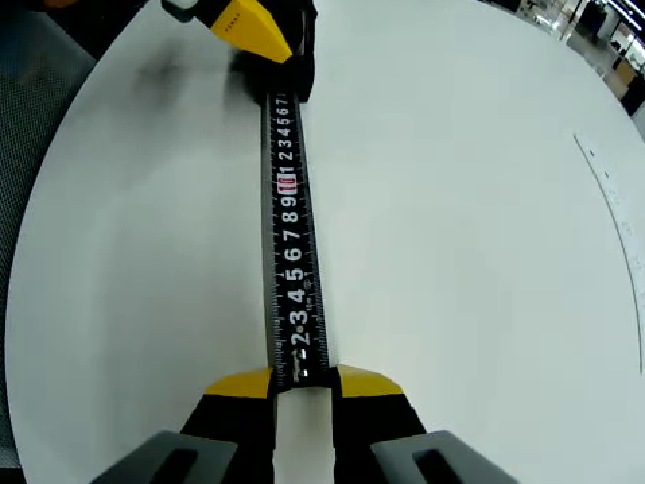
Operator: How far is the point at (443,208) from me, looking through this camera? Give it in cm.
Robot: 17
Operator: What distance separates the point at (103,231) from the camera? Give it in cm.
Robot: 14
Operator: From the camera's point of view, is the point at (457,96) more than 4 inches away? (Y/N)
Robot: Y
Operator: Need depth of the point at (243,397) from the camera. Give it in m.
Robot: 0.08
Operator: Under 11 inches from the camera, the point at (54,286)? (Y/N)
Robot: Y
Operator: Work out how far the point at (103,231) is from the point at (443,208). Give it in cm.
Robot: 21
